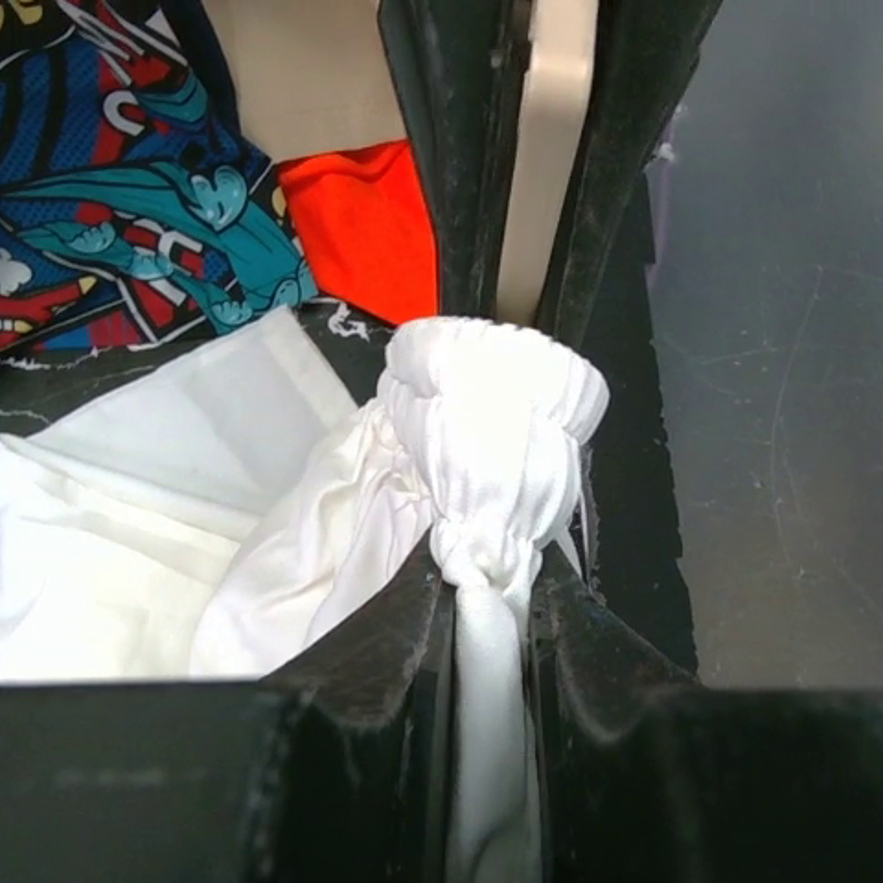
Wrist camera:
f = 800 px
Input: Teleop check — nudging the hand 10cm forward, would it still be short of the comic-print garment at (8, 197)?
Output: Yes.
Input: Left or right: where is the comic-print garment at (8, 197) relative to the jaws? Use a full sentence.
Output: The comic-print garment at (8, 197) lies to the gripper's left.
